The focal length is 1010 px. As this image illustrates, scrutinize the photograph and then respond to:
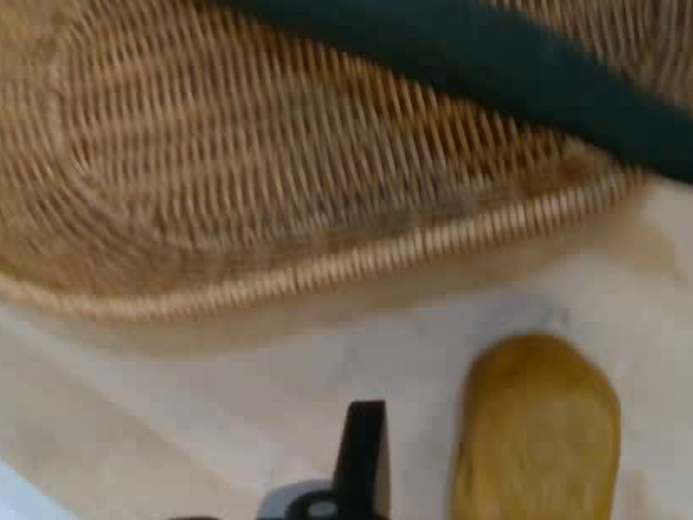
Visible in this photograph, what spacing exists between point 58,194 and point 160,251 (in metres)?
0.06

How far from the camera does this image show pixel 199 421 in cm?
41.2

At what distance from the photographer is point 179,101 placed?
1.480 ft

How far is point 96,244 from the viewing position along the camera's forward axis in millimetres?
433

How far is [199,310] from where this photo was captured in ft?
1.13

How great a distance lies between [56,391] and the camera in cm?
43.1

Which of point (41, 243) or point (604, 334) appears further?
point (41, 243)

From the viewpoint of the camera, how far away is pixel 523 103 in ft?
1.07

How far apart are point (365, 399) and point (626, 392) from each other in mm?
99

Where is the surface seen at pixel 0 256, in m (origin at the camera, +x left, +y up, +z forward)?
(0.129, 0.001, 0.394)

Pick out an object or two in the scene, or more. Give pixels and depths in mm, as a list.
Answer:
- cucumber (421, 26): 351 mm
- basket (132, 185): 444 mm

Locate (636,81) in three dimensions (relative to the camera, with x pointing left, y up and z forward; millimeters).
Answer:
(-115, 71, 396)

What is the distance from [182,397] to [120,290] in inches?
1.98

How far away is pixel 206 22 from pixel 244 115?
5.1cm

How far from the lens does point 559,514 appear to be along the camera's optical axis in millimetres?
321

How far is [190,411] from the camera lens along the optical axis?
1.359 feet

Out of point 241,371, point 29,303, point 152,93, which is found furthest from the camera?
point 152,93

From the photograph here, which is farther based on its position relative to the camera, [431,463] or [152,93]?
[152,93]
